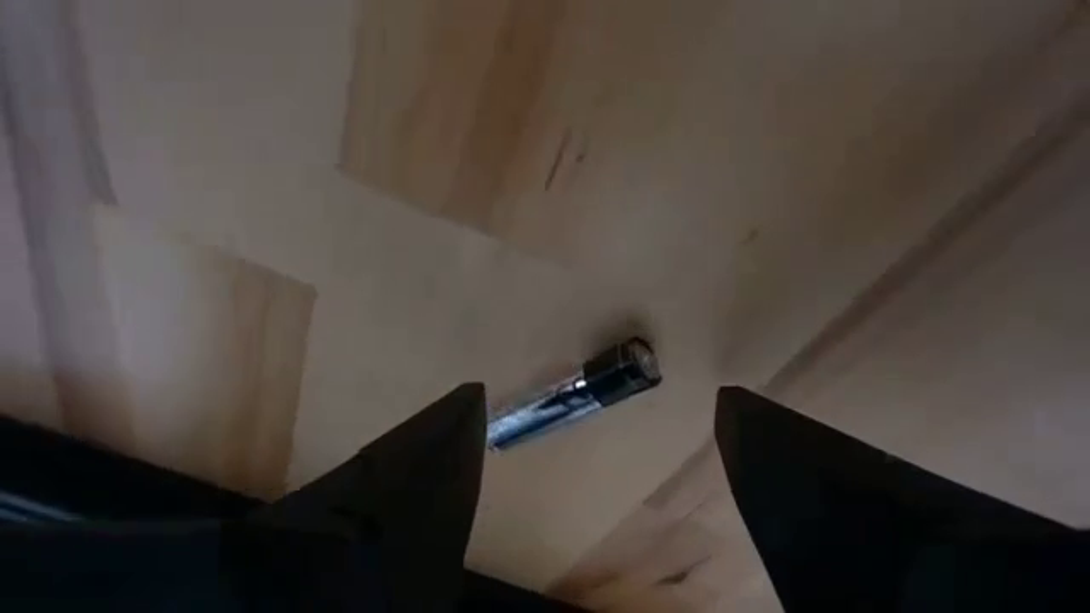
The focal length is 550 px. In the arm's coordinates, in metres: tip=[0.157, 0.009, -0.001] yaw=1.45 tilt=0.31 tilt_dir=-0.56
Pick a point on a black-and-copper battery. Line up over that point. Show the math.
Black-and-copper battery: at (619, 373)
Where the gripper would land: (601, 397)
Gap right in the image ≈ 0.003 m
Gap up in the image ≈ 0.007 m
Image right, in the arm's axes = (cos(yaw), sin(yaw)) = (cos(1.45), sin(1.45)) = (0.121, 0.993)
Image up, in the arm's axes = (-sin(yaw), cos(yaw)) = (-0.993, 0.121)
Move = gap right × image right + gap up × image up = 0.003 × (0.121, 0.993) + 0.007 × (-0.993, 0.121) = (-0.007, 0.004) m
Target = tip + move = (0.157, 0.009) + (-0.007, 0.004) = (0.150, 0.013) m
Length of the move = √((-0.007)² + 0.004²) = 0.008 m
Lined up to begin with (within 0.02 m)? 0.008 < 0.02, so yes
